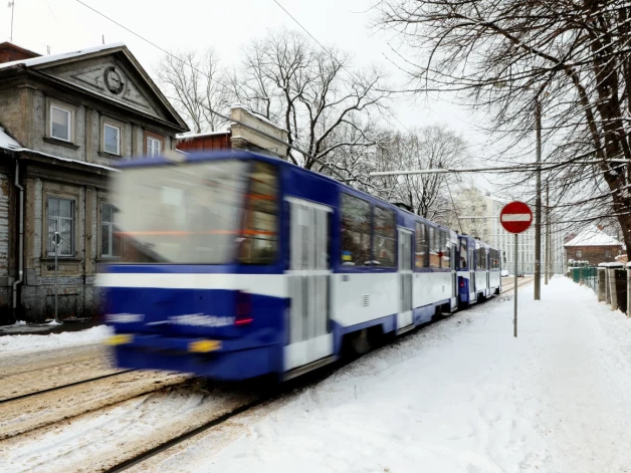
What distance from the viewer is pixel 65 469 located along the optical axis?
427 centimetres

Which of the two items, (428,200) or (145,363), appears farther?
(428,200)

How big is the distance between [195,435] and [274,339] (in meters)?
1.41

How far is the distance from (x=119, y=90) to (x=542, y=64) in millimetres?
17466

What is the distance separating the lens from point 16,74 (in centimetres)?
1679

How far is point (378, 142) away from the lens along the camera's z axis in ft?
107

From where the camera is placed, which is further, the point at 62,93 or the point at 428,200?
the point at 428,200

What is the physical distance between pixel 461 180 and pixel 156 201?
3675 cm

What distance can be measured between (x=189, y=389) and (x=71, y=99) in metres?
15.0

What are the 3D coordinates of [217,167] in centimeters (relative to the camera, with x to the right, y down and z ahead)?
(-114, -80, 608)

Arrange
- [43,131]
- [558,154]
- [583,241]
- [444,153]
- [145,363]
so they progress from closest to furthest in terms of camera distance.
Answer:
1. [145,363]
2. [558,154]
3. [583,241]
4. [43,131]
5. [444,153]

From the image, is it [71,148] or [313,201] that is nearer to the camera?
[313,201]

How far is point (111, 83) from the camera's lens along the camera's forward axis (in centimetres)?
2026

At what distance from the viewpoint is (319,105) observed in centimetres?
3350

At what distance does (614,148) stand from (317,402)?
714cm

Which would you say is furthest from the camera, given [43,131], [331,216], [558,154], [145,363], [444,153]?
[444,153]

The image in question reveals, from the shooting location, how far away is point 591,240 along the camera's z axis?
444 inches

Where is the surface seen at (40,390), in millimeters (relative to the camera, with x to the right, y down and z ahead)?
(-3664, 2050, 7013)

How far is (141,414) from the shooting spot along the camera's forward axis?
580 centimetres

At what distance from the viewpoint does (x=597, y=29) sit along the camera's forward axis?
21.3 feet

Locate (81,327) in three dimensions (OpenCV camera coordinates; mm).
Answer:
(-6714, 2628, 15107)

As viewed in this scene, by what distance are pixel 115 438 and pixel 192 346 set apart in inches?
46.3

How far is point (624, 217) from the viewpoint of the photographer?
10094 millimetres
